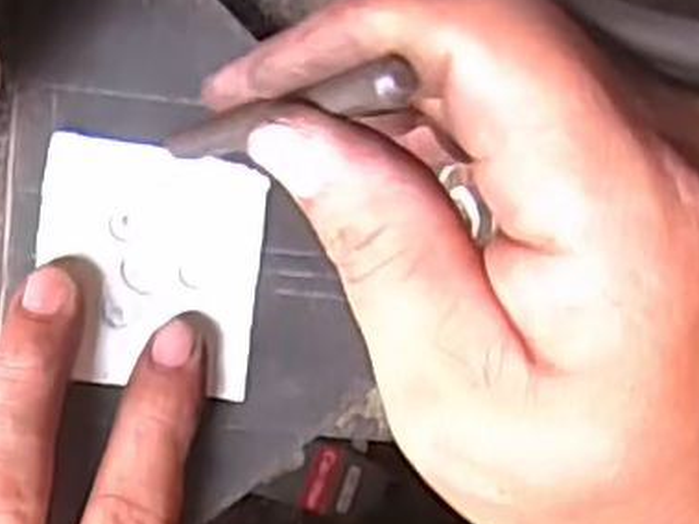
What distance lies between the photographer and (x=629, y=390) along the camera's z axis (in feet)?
0.614

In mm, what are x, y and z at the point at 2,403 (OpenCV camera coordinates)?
(-77, 32, 243)

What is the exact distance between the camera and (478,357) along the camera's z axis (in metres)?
0.200

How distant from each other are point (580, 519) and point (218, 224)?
0.118 metres

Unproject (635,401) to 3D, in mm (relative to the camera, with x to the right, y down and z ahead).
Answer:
(44, 22, 188)

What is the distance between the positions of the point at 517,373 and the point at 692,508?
3.5 cm

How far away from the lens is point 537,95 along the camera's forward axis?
183 millimetres

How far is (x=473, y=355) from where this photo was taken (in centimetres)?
20.1

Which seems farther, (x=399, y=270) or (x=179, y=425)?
(x=179, y=425)

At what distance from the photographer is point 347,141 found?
202 mm

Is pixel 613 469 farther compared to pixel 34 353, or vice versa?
pixel 34 353

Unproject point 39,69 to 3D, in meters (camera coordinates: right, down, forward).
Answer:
(-0.075, -0.047, 0.268)

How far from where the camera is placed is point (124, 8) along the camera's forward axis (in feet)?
0.899

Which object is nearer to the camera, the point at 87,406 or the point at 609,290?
the point at 609,290

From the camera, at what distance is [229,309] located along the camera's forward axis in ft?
0.918

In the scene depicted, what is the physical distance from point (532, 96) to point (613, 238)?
0.082 ft

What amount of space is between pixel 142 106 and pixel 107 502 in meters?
0.097

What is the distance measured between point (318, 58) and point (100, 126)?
3.55 inches

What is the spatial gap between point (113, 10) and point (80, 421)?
10.1 cm

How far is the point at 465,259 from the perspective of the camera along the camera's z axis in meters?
0.204

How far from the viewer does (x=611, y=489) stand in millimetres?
196
